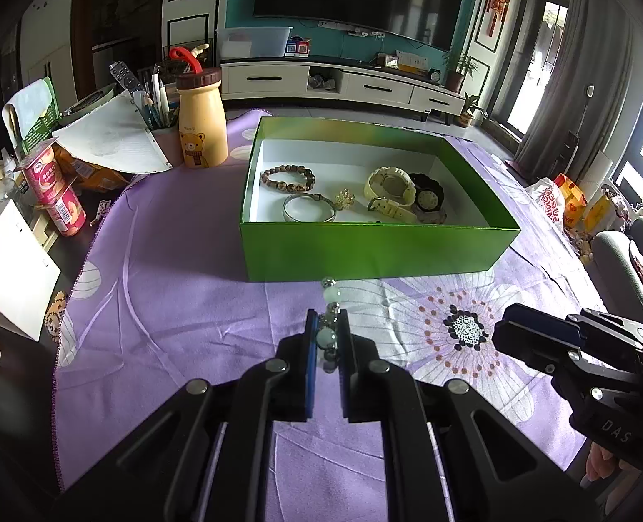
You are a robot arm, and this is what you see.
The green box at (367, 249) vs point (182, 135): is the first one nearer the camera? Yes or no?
yes
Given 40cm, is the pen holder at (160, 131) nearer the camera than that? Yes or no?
yes
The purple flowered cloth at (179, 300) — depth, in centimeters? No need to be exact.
roughly 20cm
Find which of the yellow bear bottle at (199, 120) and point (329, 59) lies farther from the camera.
point (329, 59)
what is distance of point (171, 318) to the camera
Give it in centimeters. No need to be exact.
roughly 19cm
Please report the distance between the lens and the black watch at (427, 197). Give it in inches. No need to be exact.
roughly 12in
